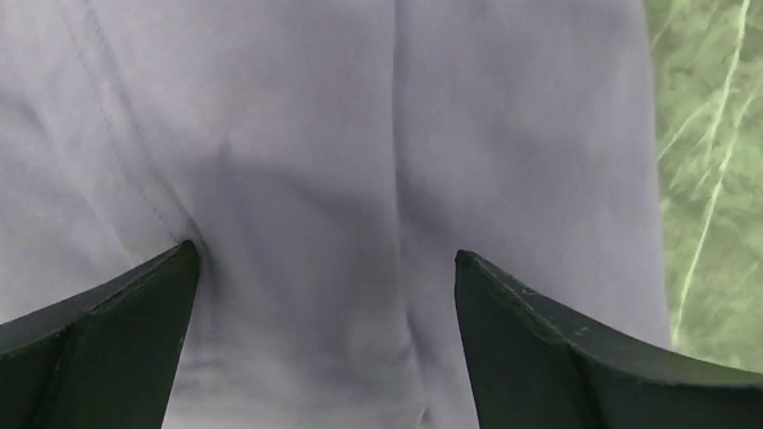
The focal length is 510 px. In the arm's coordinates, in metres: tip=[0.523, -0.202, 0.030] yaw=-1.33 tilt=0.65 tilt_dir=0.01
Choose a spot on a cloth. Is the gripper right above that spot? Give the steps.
Cloth: pixel (339, 85)
Spot straight below the gripper: (320, 246)
Offset right in the image ≈ 0.006 m
Offset up in the image ≈ 0.049 m
Image right, in the arm's axes = (cos(yaw), sin(yaw)) = (cos(-1.33), sin(-1.33)) = (0.238, -0.971)
Image up, in the arm's axes = (-sin(yaw), cos(yaw)) = (0.971, 0.238)
Move = offset right × image right + offset up × image up = 0.006 × (0.238, -0.971) + 0.049 × (0.971, 0.238) = (0.049, 0.006) m
New position = tip + move = (0.523, -0.202) + (0.049, 0.006) = (0.572, -0.196) m
Distance to move = √(0.049² + 0.006²) = 0.049 m
Lined up (within 0.02 m)? 0.049 ≥ 0.02, so no
